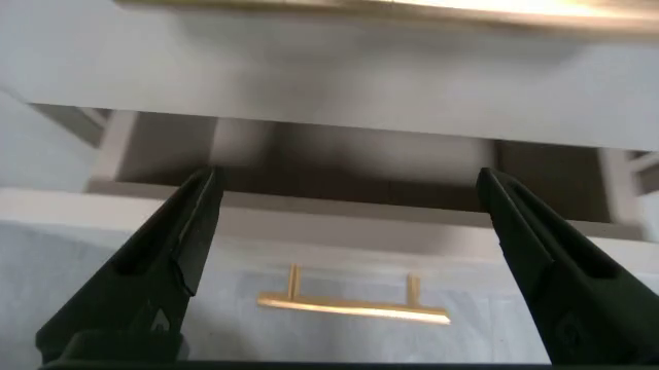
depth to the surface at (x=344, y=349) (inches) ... 24.0
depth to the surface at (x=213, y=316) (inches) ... 24.8
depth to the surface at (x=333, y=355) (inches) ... 24.0
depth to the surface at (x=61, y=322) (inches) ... 2.8
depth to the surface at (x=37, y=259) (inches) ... 26.9
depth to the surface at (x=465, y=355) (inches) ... 23.6
